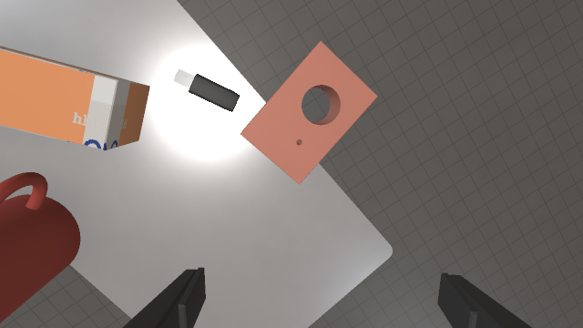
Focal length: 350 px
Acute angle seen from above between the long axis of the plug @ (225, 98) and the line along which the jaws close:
25 deg
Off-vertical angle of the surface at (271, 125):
90 deg
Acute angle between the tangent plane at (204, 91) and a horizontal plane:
1 deg
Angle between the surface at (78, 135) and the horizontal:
0 deg
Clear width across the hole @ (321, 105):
32 mm
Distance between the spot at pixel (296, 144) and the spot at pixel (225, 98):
74 mm
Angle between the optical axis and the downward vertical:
11 deg
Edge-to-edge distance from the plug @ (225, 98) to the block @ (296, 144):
17 mm
